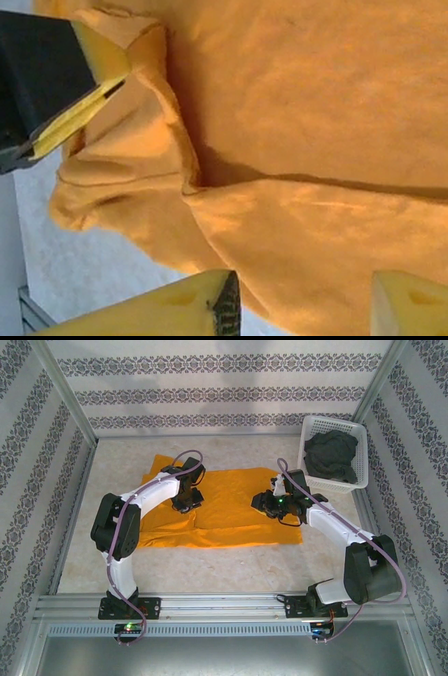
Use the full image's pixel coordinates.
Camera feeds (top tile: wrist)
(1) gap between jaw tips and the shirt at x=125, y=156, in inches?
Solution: 12.8 in
